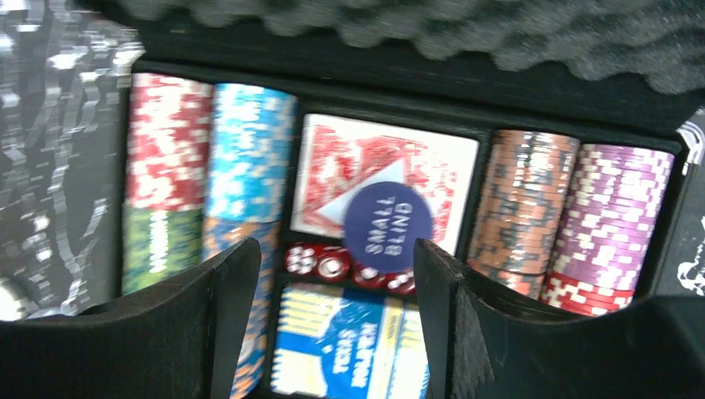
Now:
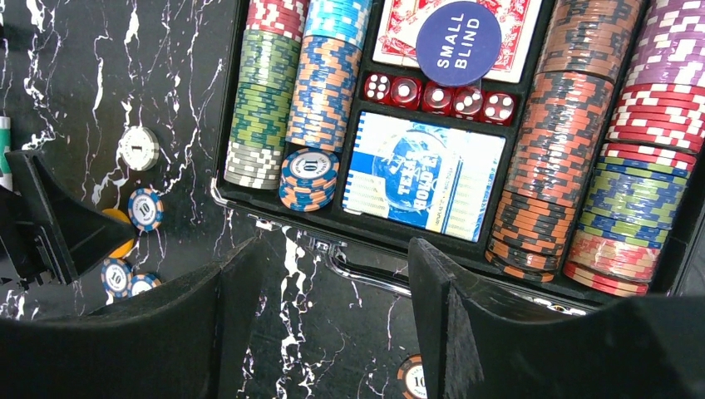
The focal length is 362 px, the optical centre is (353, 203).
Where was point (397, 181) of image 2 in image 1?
[332, 360]
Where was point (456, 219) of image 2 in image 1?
[397, 395]
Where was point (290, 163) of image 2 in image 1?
hidden
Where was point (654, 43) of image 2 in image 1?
[577, 240]
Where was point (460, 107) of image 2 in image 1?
[393, 285]
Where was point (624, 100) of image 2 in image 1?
[553, 286]
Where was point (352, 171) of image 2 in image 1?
[280, 350]
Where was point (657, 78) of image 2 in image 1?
[583, 277]
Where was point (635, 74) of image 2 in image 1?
[562, 263]
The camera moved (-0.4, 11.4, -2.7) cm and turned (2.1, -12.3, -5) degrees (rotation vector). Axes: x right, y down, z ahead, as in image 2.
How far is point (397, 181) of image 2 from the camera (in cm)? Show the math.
Same point in image 1: (332, 360)
Lens distortion: small
Corrected for the turn = (332, 360) rotated by (-2.1, 12.3, 5) degrees = (396, 378)
Disparity in y = 378 - 181 = 197 px
Pixels from centre = 378 - 203 = 175 px
Depth = (focal length · move down - pixels from centre · move ahead) / disparity = (362 · 11.4 - 175 · (-2.7)) / 197 = (4126.8 - (-472.5)) / 197 = 4599.3 / 197 = 23.3 cm
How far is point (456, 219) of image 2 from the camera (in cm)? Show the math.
Same point in image 1: (397, 395)
Lens distortion: small
Corrected for the turn = (397, 395) rotated by (-2.1, 12.3, 5) degrees = (462, 429)
Disparity in y = 429 - 219 = 210 px
Pixels from centre = 429 - 203 = 226 px
Depth = (focal length · move down - pixels from centre · move ahead) / disparity = (362 · 11.4 - 226 · (-2.7)) / 210 = (4126.8 - (-610.2)) / 210 = 4737 / 210 = 22.6 cm
